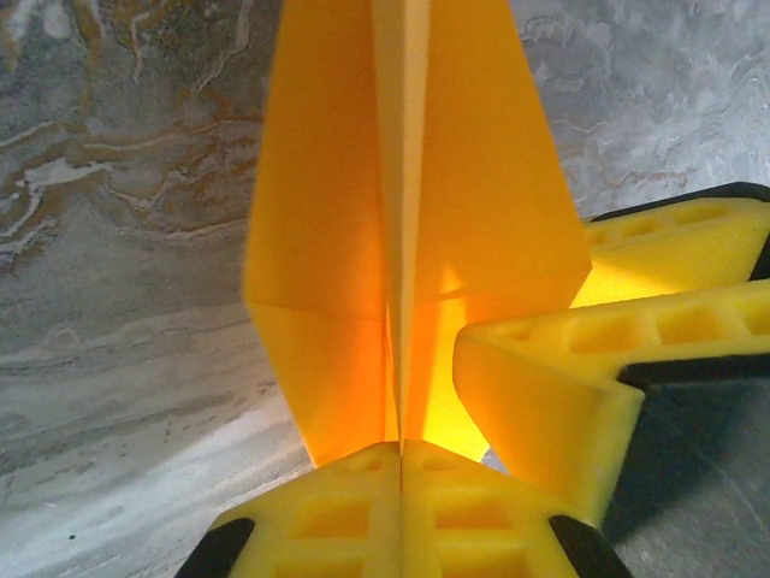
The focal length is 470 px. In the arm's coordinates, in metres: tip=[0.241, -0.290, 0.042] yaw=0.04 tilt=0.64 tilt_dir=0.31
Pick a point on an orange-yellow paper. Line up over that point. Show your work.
Orange-yellow paper: pixel (413, 216)
Spot straight below the gripper: (363, 437)
Offset right in the image: about 0.004 m
Offset up in the image: about 0.049 m
Image right, in the arm's axes = (cos(yaw), sin(yaw)) = (cos(0.04), sin(0.04)) = (0.999, 0.040)
Image up, in the arm's axes = (-sin(yaw), cos(yaw)) = (-0.040, 0.999)
Move = offset right * image right + offset up * image up = 0.004 * (0.999, 0.040) + 0.049 * (-0.040, 0.999) = (0.002, 0.049) m
Goal = tip + move = (0.241, -0.290) + (0.002, 0.049) = (0.243, -0.241) m
Length of the move = sqrt(0.002^2 + 0.049^2) = 0.049 m
Already lined up (within 0.02 m)? 0.049 >= 0.02, so no
